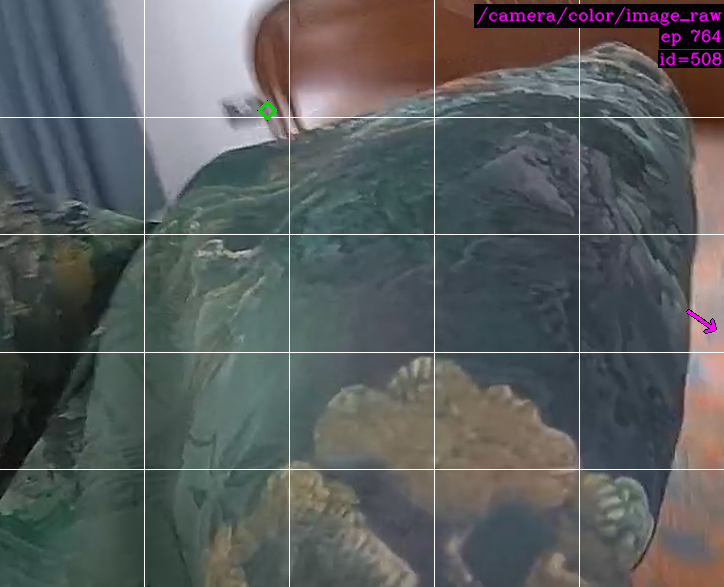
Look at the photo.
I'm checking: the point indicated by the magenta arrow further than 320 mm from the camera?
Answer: Yes
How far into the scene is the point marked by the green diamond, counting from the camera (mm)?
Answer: I'd estimate 1767 mm.
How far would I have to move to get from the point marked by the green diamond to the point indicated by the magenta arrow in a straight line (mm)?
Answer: About 1497 mm, straight-line.
